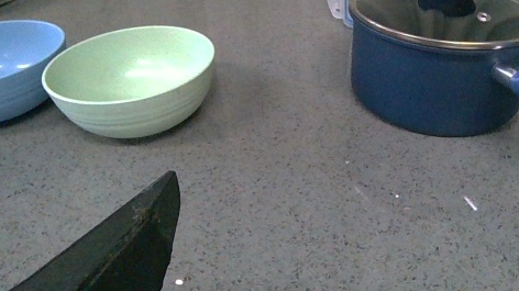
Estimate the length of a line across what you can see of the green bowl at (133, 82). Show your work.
True span ≈ 12.7 cm
Edges: (42, 82), (210, 82)
Span in the image = 210 − 42 = 168 px
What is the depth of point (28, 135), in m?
0.37
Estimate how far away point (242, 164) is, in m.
0.34
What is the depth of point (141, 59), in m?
0.43
